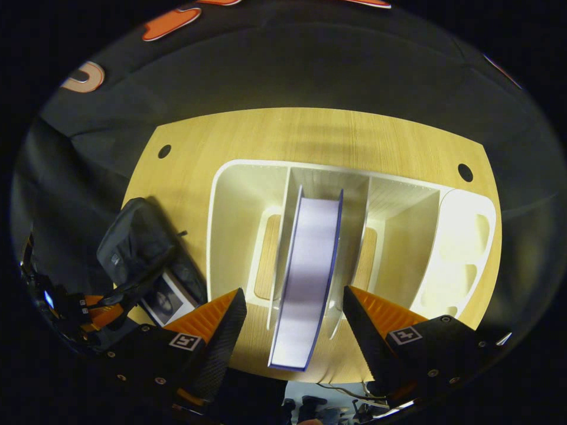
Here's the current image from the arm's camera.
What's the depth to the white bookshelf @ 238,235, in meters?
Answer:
The camera is 0.28 m from the white bookshelf @ 238,235.
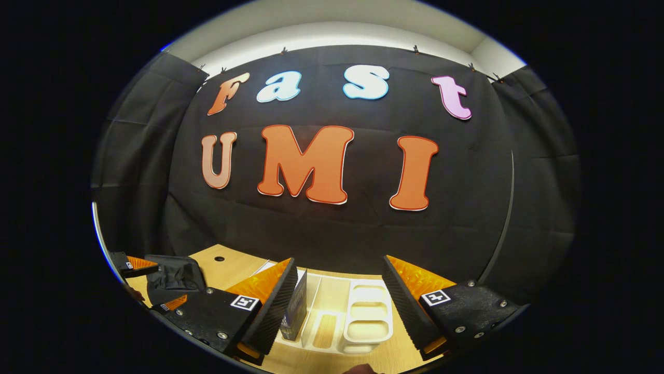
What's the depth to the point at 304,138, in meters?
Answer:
The camera is 0.56 m from the point at 304,138.
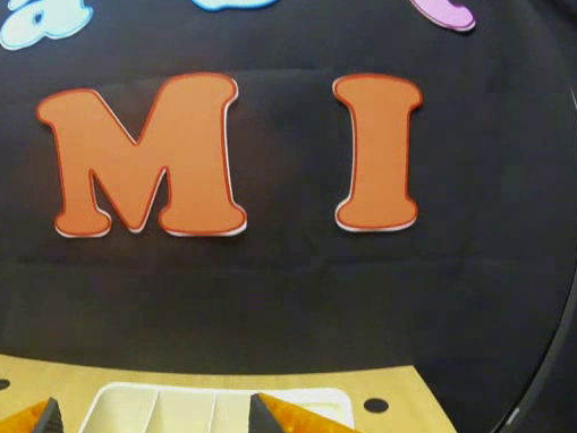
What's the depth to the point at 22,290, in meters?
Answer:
The camera is 0.62 m from the point at 22,290.
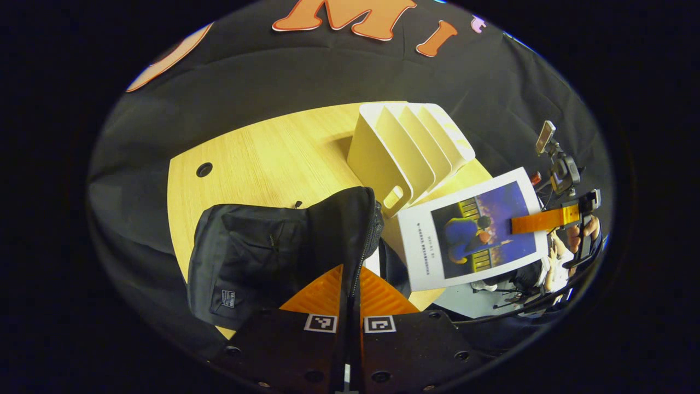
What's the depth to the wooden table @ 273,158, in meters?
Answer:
The camera is 0.44 m from the wooden table @ 273,158.
